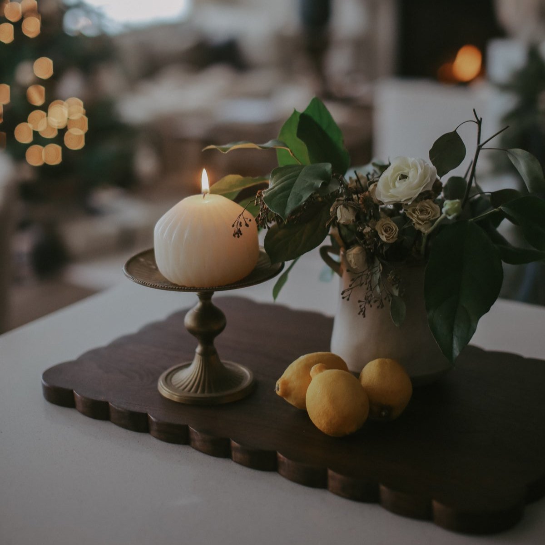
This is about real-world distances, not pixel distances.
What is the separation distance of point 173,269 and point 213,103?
4160 mm

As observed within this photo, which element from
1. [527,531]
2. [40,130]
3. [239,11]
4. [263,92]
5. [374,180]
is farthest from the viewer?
[239,11]

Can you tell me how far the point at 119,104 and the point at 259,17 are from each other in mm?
3226

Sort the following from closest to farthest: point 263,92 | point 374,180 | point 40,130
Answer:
point 374,180
point 40,130
point 263,92

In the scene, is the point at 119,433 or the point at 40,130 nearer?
the point at 119,433

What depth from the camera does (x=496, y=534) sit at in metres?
0.60

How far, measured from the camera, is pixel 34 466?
706 mm

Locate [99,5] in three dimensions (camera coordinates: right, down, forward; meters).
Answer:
(-0.76, -1.18, 2.98)

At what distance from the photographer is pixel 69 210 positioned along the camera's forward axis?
3166 millimetres

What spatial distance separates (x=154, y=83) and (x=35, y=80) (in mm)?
2594

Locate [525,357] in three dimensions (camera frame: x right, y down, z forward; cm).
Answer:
(33, 11, 89)

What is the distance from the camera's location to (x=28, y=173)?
2.96 meters

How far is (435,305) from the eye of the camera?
25.3 inches

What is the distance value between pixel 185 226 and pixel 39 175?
2512 mm

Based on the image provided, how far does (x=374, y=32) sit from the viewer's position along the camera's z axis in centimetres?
574

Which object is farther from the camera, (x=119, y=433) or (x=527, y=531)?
(x=119, y=433)

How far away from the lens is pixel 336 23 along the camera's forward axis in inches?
232

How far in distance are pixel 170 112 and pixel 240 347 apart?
153 inches

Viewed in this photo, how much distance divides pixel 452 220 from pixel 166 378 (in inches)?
15.1

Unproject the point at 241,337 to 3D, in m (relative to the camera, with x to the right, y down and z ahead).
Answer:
(-0.04, 0.09, 0.95)

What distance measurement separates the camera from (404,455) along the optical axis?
67 cm

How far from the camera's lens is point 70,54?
2910 millimetres

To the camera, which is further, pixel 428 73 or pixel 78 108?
pixel 428 73
